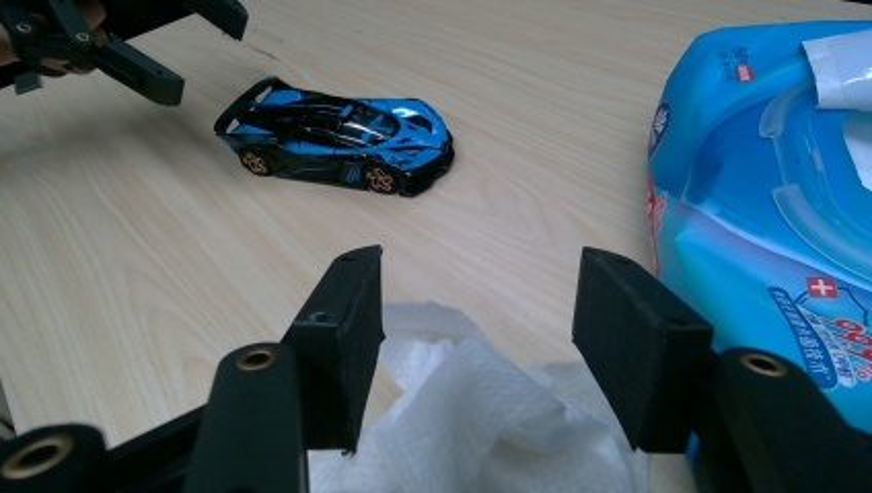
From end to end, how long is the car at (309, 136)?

Around 6.1 in

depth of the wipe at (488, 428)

Around 6.2 in

